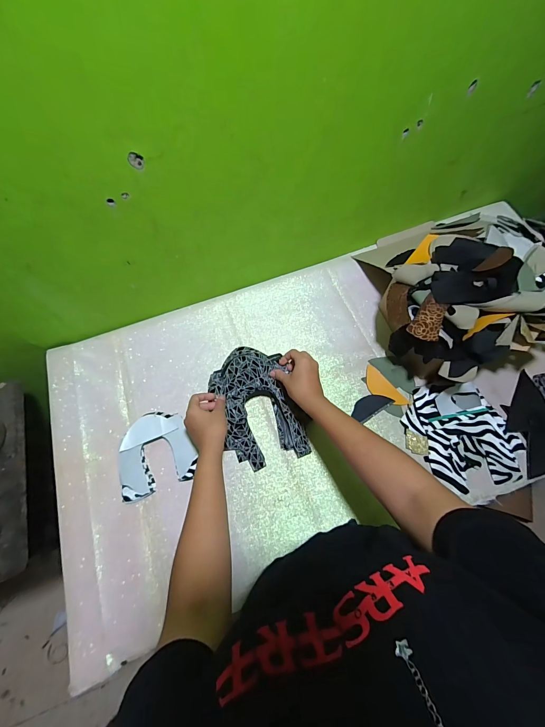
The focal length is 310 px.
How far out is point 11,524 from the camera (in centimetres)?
56.1

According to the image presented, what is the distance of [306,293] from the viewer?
0.73 meters

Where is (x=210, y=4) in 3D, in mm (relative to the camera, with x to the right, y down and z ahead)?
(-64, -373, 318)

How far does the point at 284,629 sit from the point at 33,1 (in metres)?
0.57

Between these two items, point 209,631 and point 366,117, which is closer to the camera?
point 209,631

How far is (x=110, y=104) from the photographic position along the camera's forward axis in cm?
36.7

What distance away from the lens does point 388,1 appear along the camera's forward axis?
0.38 metres

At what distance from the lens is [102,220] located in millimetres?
484

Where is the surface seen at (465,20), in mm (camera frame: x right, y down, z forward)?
(263, -467, 417)

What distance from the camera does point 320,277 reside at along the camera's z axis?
0.75m

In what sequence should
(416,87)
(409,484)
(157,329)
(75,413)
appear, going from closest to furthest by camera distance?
(409,484), (416,87), (75,413), (157,329)

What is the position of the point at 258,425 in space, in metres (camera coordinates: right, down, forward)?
(-0.028, 0.124, 0.616)

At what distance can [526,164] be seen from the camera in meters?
0.71

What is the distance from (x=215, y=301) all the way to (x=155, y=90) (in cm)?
40.9

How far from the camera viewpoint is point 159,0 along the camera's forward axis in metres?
0.30

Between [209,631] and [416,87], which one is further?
[416,87]

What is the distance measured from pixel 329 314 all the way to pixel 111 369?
1.653 ft

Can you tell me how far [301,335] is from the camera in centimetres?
69.1

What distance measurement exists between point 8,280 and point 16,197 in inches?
6.75

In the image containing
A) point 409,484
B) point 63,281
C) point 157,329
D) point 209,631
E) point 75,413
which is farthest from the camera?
point 157,329

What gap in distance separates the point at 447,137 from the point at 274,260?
39.9 cm

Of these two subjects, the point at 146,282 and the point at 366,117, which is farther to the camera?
the point at 146,282
